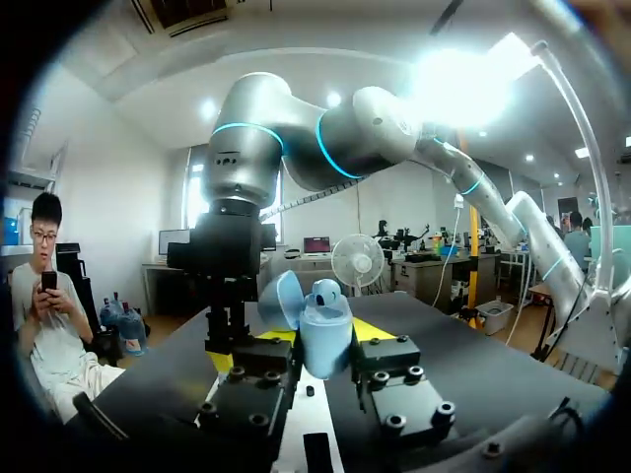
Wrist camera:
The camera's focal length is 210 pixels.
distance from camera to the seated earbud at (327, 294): 103 millimeters.
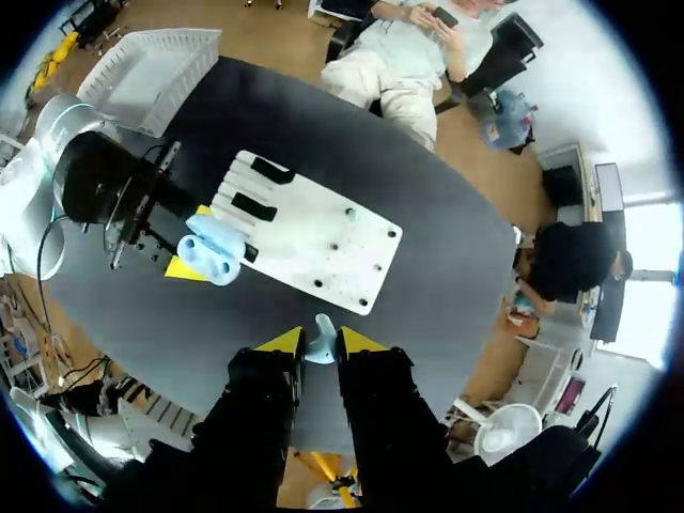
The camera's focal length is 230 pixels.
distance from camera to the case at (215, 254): 149 millimeters.
